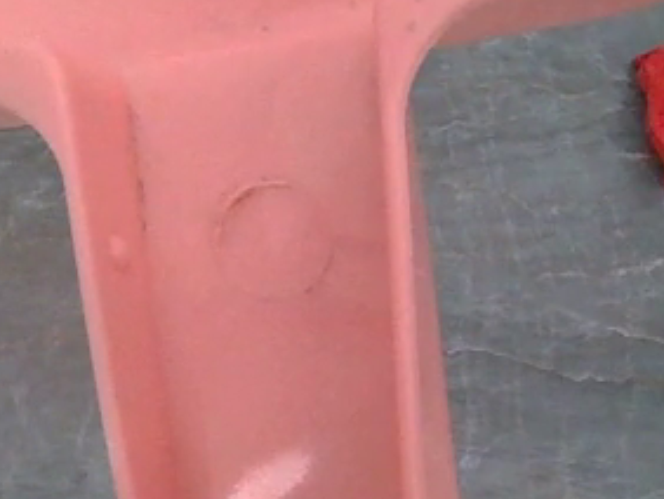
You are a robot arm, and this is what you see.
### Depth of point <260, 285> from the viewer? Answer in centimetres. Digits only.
7.8

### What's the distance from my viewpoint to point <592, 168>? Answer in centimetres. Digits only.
39.0

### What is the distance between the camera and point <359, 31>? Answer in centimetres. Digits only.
7.7

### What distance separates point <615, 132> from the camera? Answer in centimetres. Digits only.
39.8

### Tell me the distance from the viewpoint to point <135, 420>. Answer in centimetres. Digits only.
7.3

